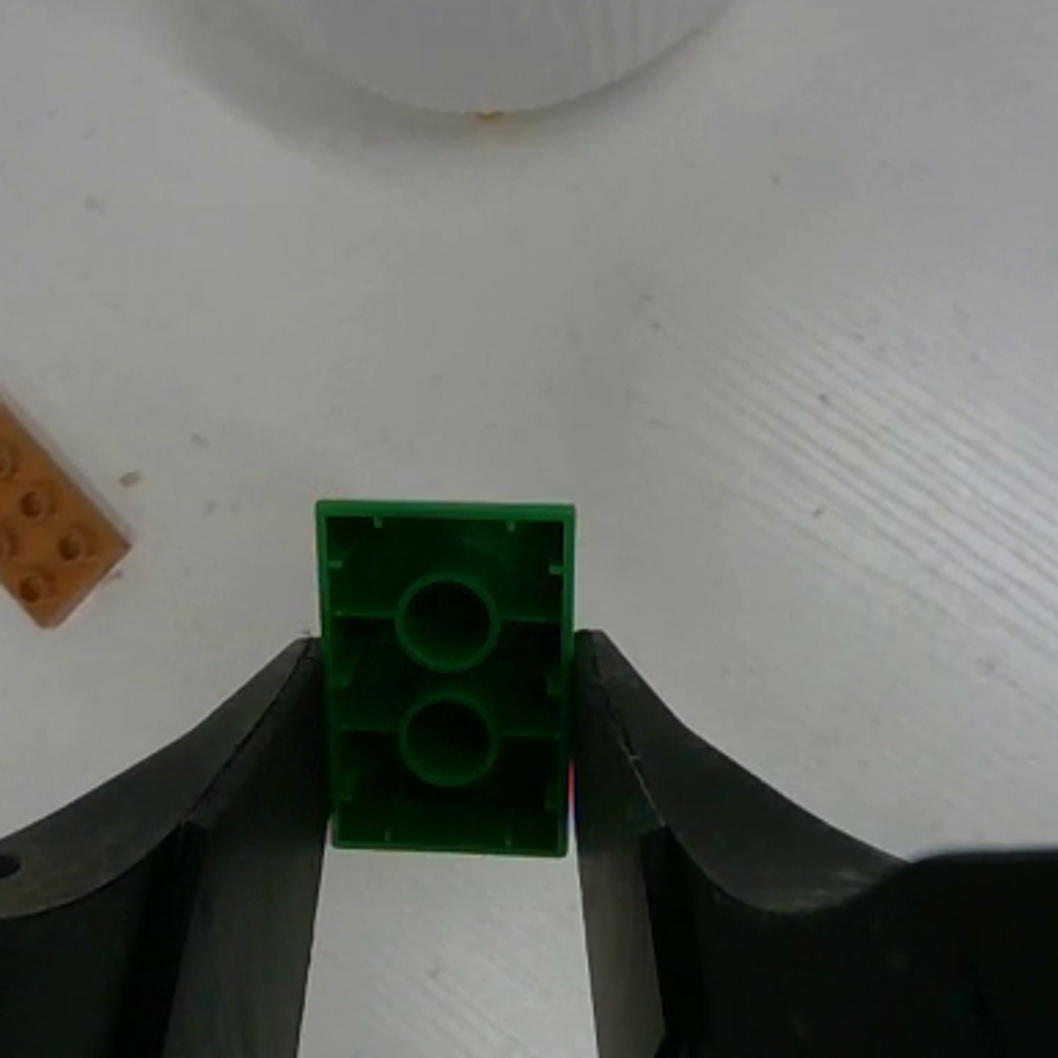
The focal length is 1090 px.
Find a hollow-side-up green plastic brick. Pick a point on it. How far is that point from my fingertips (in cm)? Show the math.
Where the fingertips would meet: pixel (453, 659), depth ≈ 14.9 cm
Hollow-side-up green plastic brick: pixel (446, 649), depth ≈ 13.5 cm
Forward = object depth - fingertip depth = 13.5 - 14.9 = -1.4 cm
Right of the fingertips ≈ 0.0 cm
Down from the fingertips ≈ -0.3 cm
Distance = sqrt(forward^2 + right^2 + down^2) = sqrt((-1.4)^2 + 0.0^2 + (-0.3)^2) = 1.4 cm
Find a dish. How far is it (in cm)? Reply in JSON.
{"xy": [487, 17], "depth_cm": 20.7}
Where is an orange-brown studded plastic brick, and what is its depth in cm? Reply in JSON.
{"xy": [15, 504], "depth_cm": 29.1}
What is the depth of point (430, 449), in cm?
28.3
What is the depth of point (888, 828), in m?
0.26
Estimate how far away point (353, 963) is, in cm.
28.3
